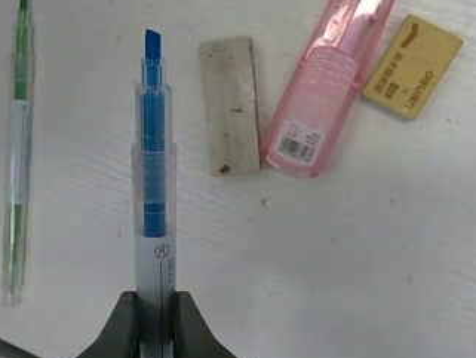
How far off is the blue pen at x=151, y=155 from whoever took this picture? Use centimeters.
around 12.6 cm
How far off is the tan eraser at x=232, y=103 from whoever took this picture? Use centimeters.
around 23.1 cm
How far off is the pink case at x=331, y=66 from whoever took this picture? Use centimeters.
around 21.5 cm
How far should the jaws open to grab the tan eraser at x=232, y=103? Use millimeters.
around 21 mm
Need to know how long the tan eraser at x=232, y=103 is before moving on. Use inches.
around 2.1 in
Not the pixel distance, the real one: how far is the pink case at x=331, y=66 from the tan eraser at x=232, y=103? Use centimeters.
around 4.0 cm
